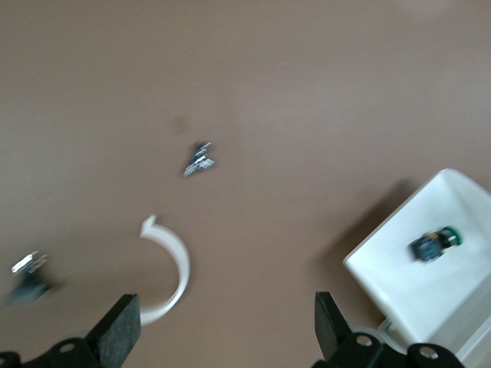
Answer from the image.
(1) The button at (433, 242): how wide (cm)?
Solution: 5.0 centimeters
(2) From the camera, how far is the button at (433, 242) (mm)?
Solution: 579 millimeters
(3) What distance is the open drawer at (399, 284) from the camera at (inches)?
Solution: 23.9 inches
